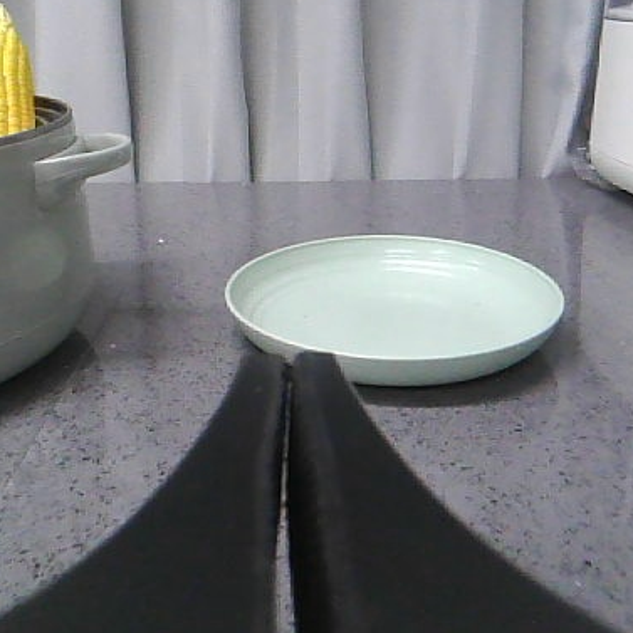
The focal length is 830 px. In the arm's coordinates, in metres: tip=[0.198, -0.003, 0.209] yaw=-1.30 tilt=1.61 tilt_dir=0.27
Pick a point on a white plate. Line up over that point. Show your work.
White plate: at (412, 309)
Where the gripper would land: below the image
Gap right in the image ≈ 0.074 m
Gap up in the image ≈ 0.368 m
Image right, in the arm's axes = (cos(yaw), sin(yaw)) = (cos(-1.30), sin(-1.30)) = (0.267, -0.964)
Image up, in the arm's axes = (-sin(yaw), cos(yaw)) = (0.964, 0.267)
Move = gap right · image right + gap up · image up = 0.074 · (0.267, -0.964) + 0.368 · (0.964, 0.267) = (0.375, 0.027) m
Goal = tip + move = (0.198, -0.003) + (0.375, 0.027) = (0.573, 0.024) m
Length of the move = √(0.375² + 0.027²) = 0.376 m
Lined up before the move (within 0.02 m)? 0.376 ≥ 0.02, so no
